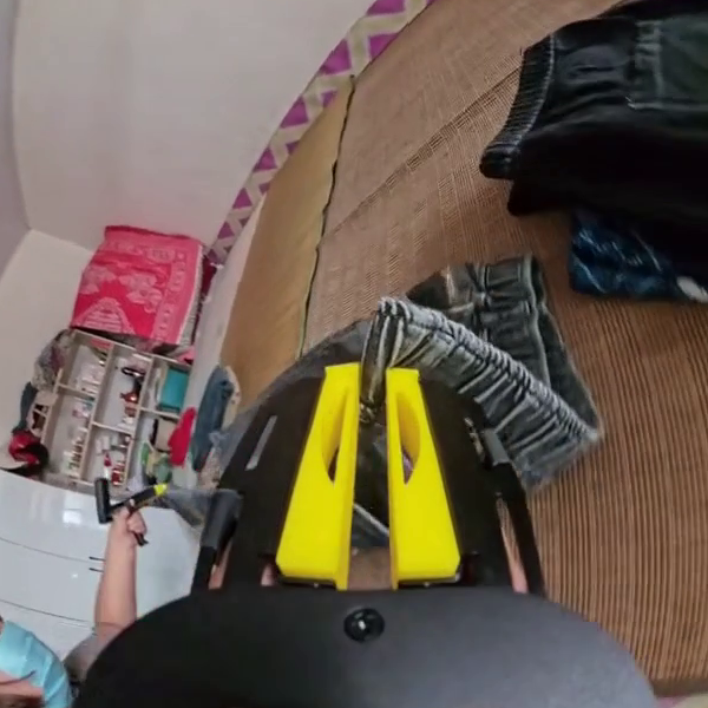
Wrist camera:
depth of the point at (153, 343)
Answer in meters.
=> 2.696 meters
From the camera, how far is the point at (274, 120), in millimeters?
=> 1793 millimeters
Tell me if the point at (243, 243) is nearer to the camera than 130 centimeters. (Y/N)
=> N
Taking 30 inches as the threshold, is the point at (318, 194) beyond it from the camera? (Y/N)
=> Y
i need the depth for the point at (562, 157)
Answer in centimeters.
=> 23.3 centimeters
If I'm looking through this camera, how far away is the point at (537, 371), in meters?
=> 0.284 meters
